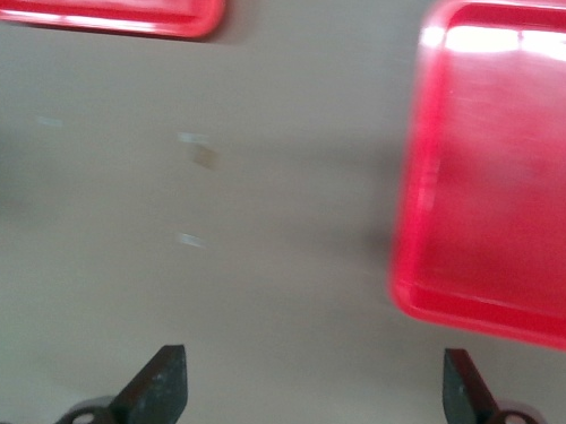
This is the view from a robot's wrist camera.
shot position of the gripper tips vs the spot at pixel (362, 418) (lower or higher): Higher
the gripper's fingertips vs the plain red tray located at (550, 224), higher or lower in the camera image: Lower
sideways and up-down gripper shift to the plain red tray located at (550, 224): Right by 8.7 inches, up by 0.0 inches
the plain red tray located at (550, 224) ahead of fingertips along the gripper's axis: 11.2 inches
